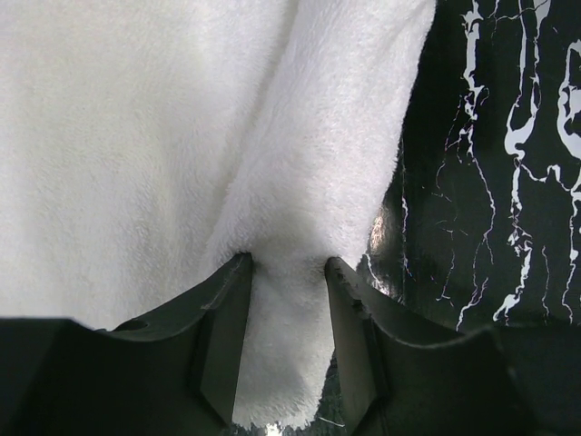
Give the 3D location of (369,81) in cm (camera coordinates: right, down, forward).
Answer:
(3.1, -5.6, 14.0)

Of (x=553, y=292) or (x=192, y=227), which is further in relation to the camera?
(x=553, y=292)

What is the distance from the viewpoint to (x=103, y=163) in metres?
0.15

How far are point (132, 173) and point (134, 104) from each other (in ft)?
0.10

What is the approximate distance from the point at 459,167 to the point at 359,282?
123 mm

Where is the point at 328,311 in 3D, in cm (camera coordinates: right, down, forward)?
(1.6, 3.9, 15.3)

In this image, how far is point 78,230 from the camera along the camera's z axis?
0.489 ft

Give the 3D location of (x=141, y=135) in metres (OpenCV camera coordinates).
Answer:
(-0.064, -0.037, 0.150)

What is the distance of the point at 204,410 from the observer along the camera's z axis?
7.7 cm

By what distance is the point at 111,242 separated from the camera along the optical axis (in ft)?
0.50

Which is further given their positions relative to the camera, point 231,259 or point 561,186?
point 561,186

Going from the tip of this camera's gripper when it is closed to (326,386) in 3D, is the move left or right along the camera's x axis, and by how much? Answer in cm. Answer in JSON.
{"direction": "right", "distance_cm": 2.1}

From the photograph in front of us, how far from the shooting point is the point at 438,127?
0.19 m

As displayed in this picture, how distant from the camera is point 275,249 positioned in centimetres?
14.7

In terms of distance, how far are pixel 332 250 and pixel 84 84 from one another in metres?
0.12

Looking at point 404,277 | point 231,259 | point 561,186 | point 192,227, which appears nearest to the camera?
point 231,259

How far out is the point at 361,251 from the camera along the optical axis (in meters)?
0.16

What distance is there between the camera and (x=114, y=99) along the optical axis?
5.74 inches

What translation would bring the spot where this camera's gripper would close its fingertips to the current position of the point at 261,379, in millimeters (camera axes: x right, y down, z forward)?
(-11, 49, 4)

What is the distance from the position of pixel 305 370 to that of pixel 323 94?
4.58 inches

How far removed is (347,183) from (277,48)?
0.227 feet

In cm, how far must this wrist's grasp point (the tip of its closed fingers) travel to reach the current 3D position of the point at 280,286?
0.9

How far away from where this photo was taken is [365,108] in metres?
0.14

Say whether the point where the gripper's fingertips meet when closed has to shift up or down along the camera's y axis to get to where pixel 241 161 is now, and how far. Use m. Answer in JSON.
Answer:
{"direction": "up", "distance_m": 0.046}

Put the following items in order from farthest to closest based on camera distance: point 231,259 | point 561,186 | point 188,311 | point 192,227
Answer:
1. point 561,186
2. point 192,227
3. point 231,259
4. point 188,311

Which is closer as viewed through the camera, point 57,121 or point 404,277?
point 57,121

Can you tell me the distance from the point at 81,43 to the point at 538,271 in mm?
276
